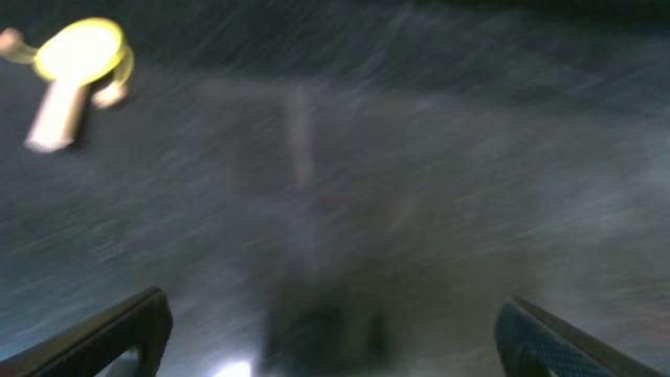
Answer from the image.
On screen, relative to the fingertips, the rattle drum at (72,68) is higher.
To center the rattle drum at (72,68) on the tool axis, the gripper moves 189 mm left and 36 mm up.
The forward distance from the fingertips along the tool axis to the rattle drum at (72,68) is 178 mm.
